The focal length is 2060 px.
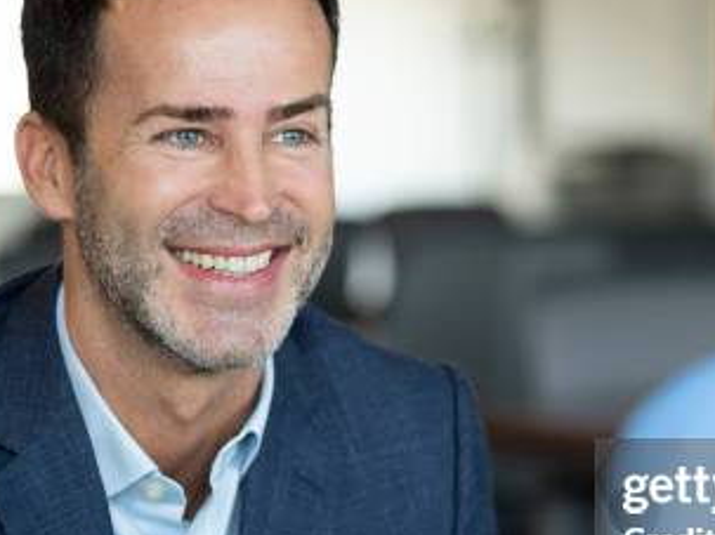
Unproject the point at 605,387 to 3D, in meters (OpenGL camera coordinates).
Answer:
(0.42, -0.20, -3.49)

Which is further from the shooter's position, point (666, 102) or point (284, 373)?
point (666, 102)

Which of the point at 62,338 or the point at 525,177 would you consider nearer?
the point at 62,338

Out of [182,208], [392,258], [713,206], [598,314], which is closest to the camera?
[182,208]

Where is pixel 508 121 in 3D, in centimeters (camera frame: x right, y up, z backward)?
(61, 59, -833)

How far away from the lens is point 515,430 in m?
3.44

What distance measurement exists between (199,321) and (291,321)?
7 cm

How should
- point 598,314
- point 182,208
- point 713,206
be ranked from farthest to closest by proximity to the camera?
point 713,206, point 598,314, point 182,208

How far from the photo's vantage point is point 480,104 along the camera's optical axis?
834 cm

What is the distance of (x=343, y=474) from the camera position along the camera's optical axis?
1.53 meters

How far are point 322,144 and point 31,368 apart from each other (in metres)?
0.26

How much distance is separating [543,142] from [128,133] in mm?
7012

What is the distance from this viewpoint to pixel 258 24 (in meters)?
1.37

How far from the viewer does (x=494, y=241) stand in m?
3.95

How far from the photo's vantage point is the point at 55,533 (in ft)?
4.63

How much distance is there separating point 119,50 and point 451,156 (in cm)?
695

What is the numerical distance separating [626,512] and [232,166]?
1.70ft

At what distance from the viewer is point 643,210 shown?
805cm

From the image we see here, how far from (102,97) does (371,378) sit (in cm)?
32

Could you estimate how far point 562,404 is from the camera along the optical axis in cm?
348

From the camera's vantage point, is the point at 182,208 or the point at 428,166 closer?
the point at 182,208

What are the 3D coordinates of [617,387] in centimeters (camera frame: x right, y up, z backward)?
(44, -21, -349)

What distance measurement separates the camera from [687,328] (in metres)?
3.61
